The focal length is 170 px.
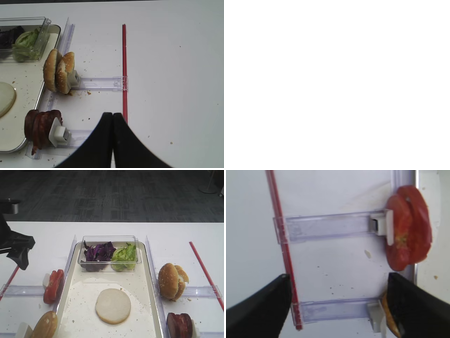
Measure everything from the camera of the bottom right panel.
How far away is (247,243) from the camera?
9.99 inches

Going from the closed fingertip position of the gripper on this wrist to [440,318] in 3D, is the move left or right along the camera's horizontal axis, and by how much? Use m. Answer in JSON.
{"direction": "right", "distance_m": 0.037}

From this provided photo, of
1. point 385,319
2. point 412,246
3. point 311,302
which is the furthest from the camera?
point 311,302

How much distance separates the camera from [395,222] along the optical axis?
19.4 centimetres

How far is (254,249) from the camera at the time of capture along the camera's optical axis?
25.6cm

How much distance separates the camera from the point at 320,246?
255mm

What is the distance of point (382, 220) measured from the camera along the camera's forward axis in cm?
20.0

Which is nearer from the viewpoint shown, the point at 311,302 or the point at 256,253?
the point at 256,253

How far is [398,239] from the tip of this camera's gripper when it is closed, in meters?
0.109

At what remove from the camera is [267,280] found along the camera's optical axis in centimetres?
27.0

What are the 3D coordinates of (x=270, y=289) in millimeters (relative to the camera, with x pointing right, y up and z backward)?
(-37, -23, -93)

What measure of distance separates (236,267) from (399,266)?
0.236 meters

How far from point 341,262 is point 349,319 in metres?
0.103

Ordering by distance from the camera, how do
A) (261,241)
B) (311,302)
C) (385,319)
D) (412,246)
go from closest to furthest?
(412,246), (385,319), (261,241), (311,302)

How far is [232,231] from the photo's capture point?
0.815 feet

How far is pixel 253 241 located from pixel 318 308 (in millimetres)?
145

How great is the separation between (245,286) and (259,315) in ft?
0.762

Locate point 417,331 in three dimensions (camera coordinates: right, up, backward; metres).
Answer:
(0.038, -0.041, -0.083)

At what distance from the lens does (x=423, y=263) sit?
0.259m

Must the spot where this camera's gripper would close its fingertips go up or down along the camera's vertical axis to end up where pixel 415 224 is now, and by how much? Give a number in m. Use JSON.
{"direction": "up", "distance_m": 0.051}

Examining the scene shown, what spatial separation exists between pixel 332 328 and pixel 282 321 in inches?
8.45

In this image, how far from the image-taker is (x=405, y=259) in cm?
20.1

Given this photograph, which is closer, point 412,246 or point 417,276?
point 412,246

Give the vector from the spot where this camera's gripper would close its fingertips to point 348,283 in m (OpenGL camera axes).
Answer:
(0.015, -0.031, -0.150)

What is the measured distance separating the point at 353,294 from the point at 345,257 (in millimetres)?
65

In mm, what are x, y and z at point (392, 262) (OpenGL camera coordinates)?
(69, -21, -218)
